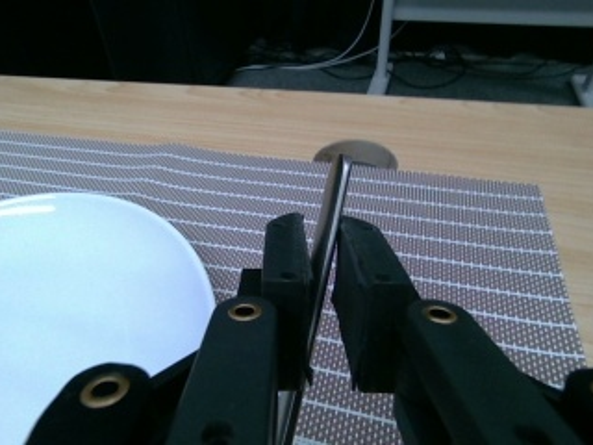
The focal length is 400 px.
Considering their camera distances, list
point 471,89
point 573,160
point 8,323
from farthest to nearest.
point 471,89 → point 573,160 → point 8,323

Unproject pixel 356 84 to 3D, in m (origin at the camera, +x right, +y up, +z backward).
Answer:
(0.239, 0.550, -1.609)

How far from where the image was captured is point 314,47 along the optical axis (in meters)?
1.844

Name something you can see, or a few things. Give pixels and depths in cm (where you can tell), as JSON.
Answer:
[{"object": "white plate", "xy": [32, 297], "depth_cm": 17.9}, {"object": "thin metal utensil handle", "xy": [332, 208]}, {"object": "striped placemat", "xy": [467, 241], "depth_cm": 19.3}]

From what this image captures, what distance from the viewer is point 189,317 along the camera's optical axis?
0.156 metres

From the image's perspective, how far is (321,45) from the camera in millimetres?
1829

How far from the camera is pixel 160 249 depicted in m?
0.182

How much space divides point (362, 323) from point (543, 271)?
0.458ft

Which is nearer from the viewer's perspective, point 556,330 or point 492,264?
point 556,330

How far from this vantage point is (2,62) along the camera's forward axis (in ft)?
3.831

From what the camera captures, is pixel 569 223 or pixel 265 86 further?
pixel 265 86

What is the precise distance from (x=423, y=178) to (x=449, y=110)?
80 millimetres

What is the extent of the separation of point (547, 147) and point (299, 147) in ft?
0.488

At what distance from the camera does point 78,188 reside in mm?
242

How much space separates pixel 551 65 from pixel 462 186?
5.803 ft

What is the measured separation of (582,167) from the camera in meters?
0.228

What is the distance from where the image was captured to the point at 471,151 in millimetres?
244

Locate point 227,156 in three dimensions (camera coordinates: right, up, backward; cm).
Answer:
(-4.4, 4.2, -25.5)
